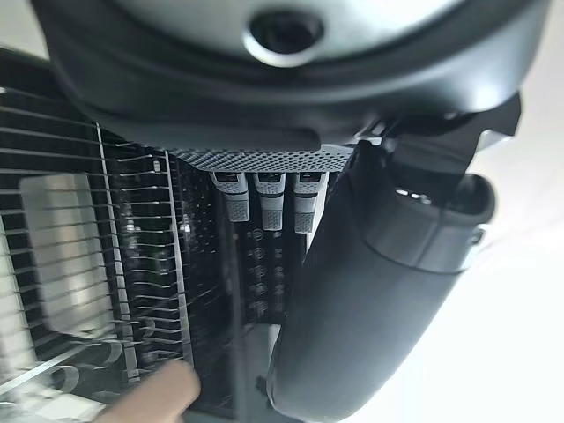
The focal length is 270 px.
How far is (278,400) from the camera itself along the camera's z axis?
0.346ft

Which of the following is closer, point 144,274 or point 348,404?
point 348,404

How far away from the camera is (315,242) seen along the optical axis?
0.09m

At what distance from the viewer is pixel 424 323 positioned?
0.267 feet

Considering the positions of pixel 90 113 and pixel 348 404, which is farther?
pixel 348 404

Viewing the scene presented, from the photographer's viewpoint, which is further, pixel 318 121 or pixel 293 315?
pixel 293 315

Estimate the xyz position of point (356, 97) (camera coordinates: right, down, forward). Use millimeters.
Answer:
(12, -25, 54)

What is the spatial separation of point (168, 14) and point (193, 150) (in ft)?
0.12

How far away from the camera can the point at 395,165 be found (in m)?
0.06

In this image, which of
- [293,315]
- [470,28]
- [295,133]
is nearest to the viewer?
[470,28]

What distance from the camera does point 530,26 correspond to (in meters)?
0.04

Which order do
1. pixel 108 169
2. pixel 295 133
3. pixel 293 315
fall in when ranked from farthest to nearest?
pixel 108 169
pixel 293 315
pixel 295 133

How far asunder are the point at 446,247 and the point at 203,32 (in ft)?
0.22

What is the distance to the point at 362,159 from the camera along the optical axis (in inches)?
2.71

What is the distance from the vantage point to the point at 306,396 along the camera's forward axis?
0.10 metres

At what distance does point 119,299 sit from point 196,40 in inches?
21.53

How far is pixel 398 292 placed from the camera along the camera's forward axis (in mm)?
74

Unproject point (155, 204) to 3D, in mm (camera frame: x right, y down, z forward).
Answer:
(-229, -26, 436)

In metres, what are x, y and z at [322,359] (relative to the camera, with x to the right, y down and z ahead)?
(0.009, 0.048, 0.092)

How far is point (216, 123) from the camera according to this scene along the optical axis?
61 millimetres

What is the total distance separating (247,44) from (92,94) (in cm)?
3.5

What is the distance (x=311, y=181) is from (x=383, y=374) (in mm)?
99
